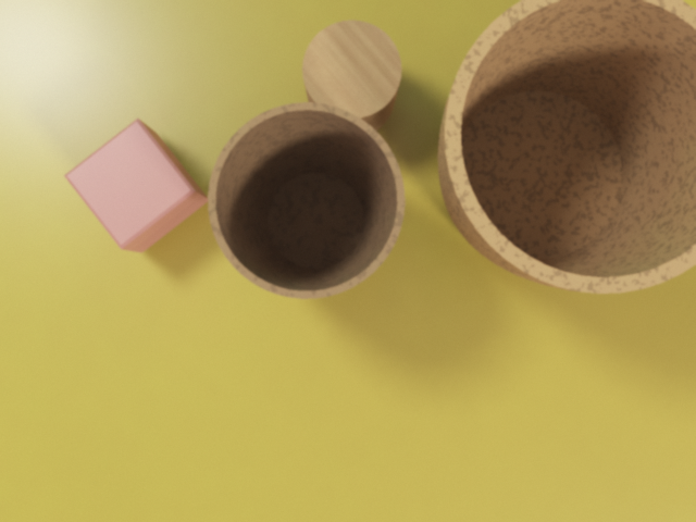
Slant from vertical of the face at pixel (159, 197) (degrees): 90°
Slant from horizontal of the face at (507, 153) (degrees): 0°
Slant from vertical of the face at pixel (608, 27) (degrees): 4°
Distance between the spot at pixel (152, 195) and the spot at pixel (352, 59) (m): 0.078 m
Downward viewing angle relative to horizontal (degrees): 88°
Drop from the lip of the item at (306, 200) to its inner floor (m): 0.071 m
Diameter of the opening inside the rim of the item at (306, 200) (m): 0.050 m
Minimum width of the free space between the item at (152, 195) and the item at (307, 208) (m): 0.015 m
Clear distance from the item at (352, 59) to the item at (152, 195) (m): 0.048 m
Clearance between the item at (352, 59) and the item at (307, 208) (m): 0.007 m
